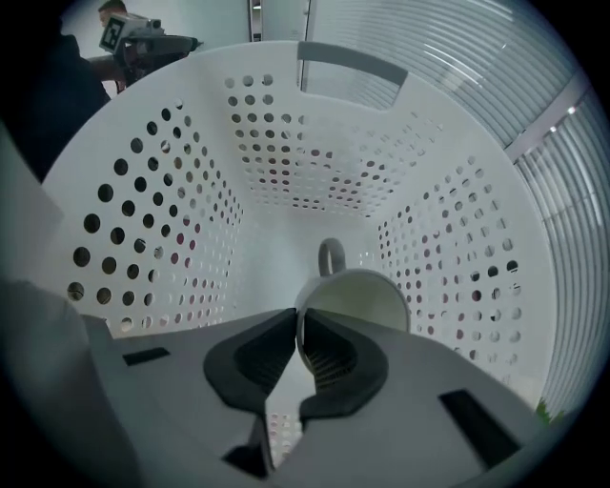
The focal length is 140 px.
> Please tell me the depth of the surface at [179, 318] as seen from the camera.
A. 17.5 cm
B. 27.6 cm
A.
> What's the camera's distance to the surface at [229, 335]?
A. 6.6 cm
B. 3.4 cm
A.
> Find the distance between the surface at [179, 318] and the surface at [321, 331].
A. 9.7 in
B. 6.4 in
A.
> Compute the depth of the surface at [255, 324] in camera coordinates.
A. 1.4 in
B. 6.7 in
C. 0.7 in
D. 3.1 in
D.
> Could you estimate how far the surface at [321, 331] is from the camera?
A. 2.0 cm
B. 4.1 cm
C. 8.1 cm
C.
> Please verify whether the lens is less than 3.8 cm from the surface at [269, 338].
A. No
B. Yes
A.
